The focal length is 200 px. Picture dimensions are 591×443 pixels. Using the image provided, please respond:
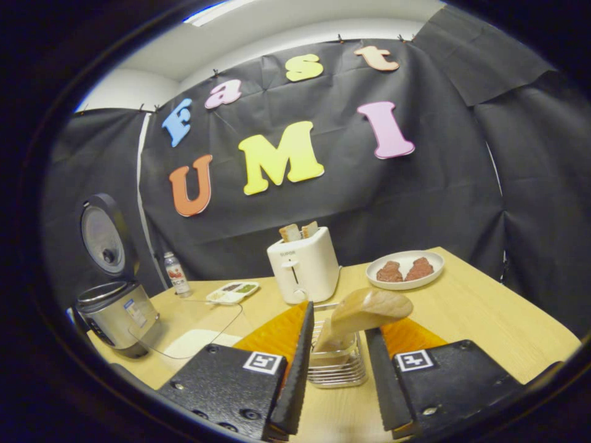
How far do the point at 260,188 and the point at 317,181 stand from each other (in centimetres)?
24.5

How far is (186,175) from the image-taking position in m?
0.947

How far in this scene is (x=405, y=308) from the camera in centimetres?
7.8

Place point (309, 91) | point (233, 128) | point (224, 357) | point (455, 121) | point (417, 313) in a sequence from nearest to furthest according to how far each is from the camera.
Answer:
point (224, 357) → point (417, 313) → point (455, 121) → point (309, 91) → point (233, 128)

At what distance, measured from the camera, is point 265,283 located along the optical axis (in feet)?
2.139

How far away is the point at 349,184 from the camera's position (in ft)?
2.312

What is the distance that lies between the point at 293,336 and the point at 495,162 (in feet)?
3.143

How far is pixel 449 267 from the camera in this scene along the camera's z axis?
37.1 cm

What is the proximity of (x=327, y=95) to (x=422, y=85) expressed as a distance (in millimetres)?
466

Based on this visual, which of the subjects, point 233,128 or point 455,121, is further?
point 233,128

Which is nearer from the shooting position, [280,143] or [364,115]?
[364,115]

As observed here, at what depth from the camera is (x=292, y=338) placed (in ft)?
0.308

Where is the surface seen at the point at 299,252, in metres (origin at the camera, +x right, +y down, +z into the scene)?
(0.007, 0.074, 0.414)

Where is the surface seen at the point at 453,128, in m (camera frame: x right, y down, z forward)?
(0.625, -0.459, 0.539)

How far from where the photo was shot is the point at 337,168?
725mm

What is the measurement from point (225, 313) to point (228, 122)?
0.964 m

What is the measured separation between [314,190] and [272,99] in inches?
23.48

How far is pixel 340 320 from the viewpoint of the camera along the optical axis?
96 millimetres

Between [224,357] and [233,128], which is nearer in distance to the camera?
[224,357]

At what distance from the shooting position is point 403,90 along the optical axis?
59.1cm

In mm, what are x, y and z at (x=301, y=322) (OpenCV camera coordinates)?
(1, 74, 114)

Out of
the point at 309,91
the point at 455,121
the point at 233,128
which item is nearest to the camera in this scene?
the point at 455,121

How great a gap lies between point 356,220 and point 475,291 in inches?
20.03
